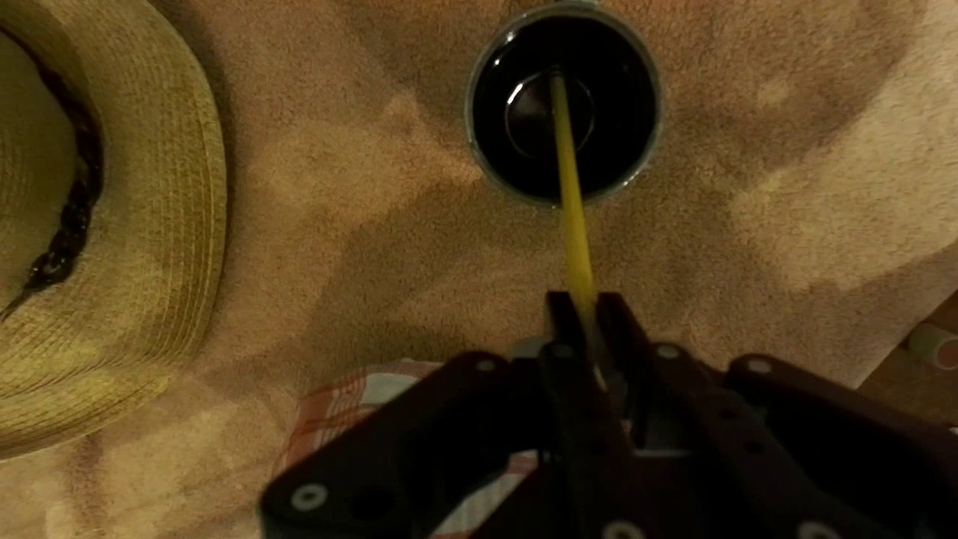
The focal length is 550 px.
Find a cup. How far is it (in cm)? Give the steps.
Location: (653, 105)
Edge pixels: (467, 134), (656, 75)
Apparent size = sqrt((656 - 467)^2 + (134 - 75)^2) = 198 px
Physical size: about 7.2 cm
Depth = focal length * physical size / apparent size = 550 * 7.2 / 198 = 20.0 cm
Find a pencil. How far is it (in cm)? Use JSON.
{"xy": [572, 209], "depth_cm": 19.2}
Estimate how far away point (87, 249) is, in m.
0.297
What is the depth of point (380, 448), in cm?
9.4
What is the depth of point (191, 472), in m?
0.349
